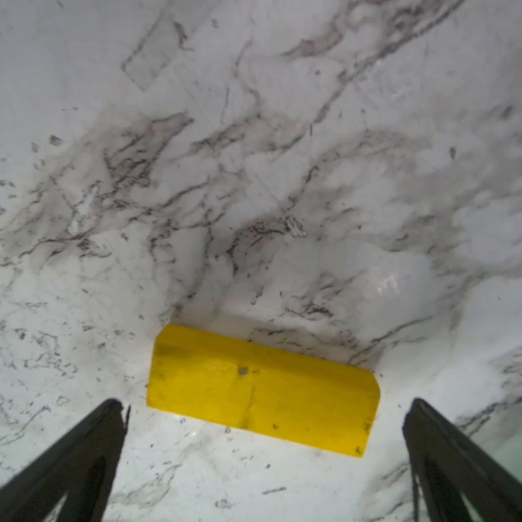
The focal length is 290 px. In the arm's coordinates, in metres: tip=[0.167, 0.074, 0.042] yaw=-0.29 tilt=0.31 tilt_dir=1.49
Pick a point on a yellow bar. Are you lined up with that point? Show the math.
Yellow bar: pixel (272, 392)
Where the gripper would land: (272, 385)
Error right in the image ≈ 0.001 m
Error up in the image ≈ -0.003 m
Image right, in the arm's axes = (cos(yaw), sin(yaw)) = (cos(-0.29), sin(-0.29)) = (0.958, -0.286)
Image up, in the arm's axes = (-sin(yaw), cos(yaw)) = (0.286, 0.958)
Move = error right × image right + error up × image up = 0.001 × (0.958, -0.286) + (-0.003) × (0.286, 0.958) = (0.000, -0.003) m
Target = tip + move = (0.167, 0.074) + (0.000, -0.003) = (0.167, 0.071) m
Distance to move = √(0.000² + (-0.003)²) = 0.003 m
Lined up (within 0.02 m)? 0.003 < 0.02, so yes
